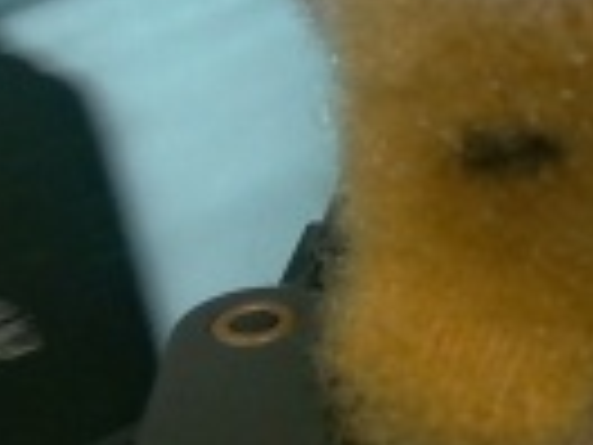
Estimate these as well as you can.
viewer distance to the surface at (x=15, y=375) (centimetres): 23.5
viewer distance to the surface at (x=231, y=226) (centimetres): 26.1
lens-to-surface at (x=47, y=240) distance (centimetres): 24.8
sensor-to-surface at (x=74, y=146) distance (centimetres): 26.2
farther one between the surface at (x=137, y=164) and the surface at (x=455, y=249): surface at (x=137, y=164)
the surface at (x=137, y=164) / the surface at (x=455, y=249) distance (centimetres): 22.2
depth at the surface at (x=128, y=182) (centimetres): 27.3
